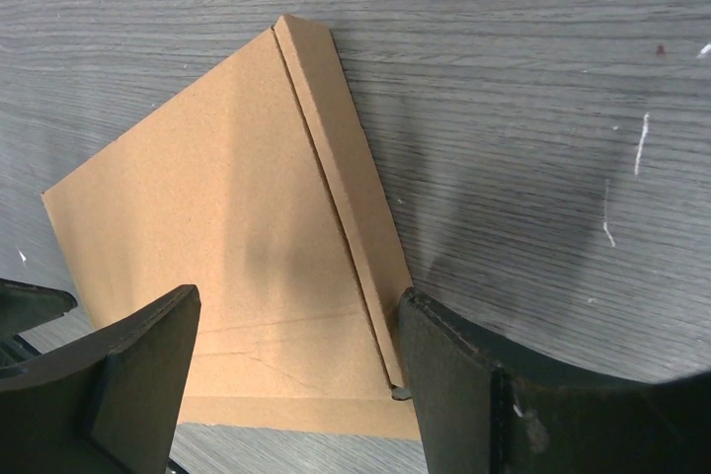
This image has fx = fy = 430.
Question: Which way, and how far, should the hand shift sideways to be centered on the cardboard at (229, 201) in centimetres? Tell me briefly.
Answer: 2.6cm to the left.

